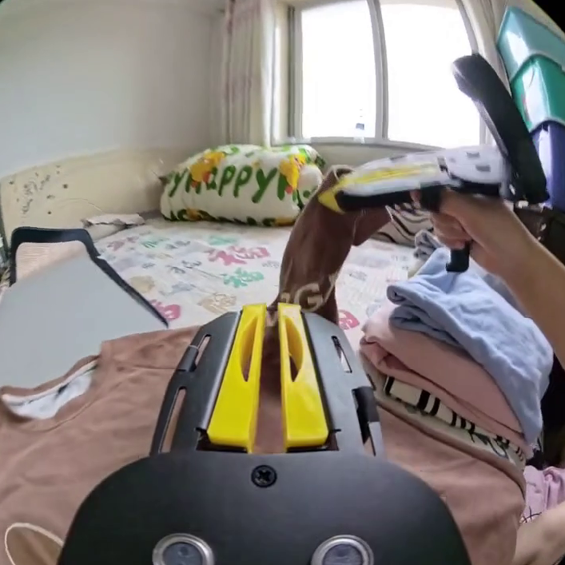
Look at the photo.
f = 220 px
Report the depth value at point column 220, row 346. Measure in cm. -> 9.0 cm
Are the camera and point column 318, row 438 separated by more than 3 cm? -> yes
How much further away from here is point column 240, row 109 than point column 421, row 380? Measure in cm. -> 131.2 cm
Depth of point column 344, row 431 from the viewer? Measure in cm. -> 5.8 cm
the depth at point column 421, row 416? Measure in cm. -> 24.3 cm
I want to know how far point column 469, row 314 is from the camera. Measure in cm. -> 29.0 cm
